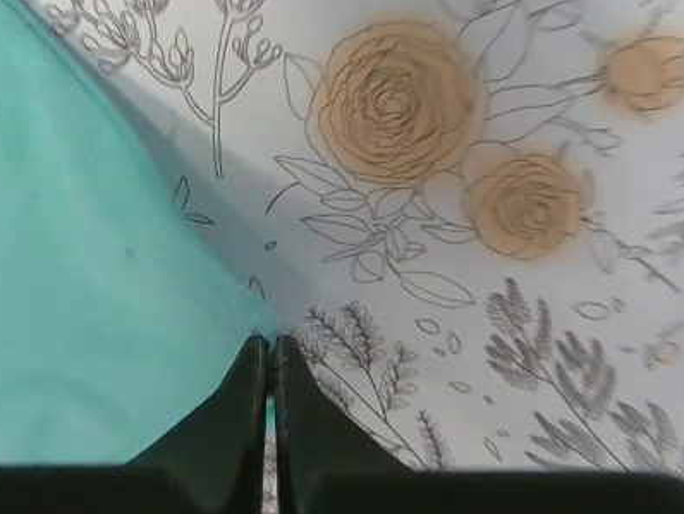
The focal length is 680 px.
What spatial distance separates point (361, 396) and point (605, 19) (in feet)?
0.37

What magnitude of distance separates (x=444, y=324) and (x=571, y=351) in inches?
1.37

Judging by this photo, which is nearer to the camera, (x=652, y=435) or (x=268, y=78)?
(x=268, y=78)

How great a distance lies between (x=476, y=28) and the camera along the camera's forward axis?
0.508 ft

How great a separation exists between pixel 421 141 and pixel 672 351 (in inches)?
3.48

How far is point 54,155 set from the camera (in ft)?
0.53

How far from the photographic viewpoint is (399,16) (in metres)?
0.15

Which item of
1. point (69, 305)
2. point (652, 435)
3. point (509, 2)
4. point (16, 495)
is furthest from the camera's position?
point (652, 435)

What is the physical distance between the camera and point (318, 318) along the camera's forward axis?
0.19 metres

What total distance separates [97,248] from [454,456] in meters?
0.12

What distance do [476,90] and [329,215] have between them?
0.05 m

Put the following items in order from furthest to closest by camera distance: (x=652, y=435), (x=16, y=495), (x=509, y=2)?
(x=652, y=435) → (x=509, y=2) → (x=16, y=495)

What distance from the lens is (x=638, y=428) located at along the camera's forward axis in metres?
0.20

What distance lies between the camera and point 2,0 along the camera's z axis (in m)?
0.15

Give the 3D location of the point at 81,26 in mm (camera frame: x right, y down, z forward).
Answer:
(-62, -55, 156)

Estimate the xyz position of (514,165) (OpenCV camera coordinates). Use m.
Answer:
(0.041, -0.022, 0.167)

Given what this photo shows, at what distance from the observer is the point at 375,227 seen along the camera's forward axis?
0.17 metres

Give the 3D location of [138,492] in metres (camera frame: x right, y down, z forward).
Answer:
(-0.010, 0.012, 0.033)

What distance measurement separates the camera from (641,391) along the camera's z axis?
0.19m

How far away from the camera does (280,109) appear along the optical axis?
163mm

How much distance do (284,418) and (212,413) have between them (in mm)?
11

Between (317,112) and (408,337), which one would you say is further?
(408,337)

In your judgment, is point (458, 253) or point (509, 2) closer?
point (509, 2)
